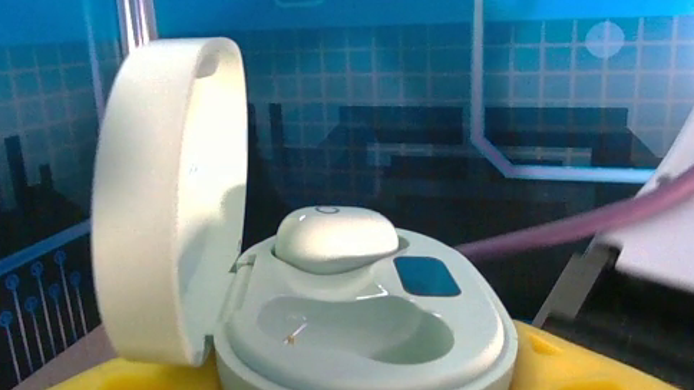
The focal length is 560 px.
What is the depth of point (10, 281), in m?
0.662
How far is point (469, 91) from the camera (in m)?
0.736
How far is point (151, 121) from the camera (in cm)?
5.6
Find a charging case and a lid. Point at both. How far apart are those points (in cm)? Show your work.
Charging case: pixel (366, 382), depth: about 5.7 cm
Lid: pixel (171, 195), depth: about 5.2 cm
Gap across the image: about 2.7 cm
Depth gap = 5.7 - 5.2 = 0.5 cm
Total distance = sqrt(gap across the image^2 + depth gap^2) = sqrt(2.7^2 + 0.5^2) = 2.7 cm
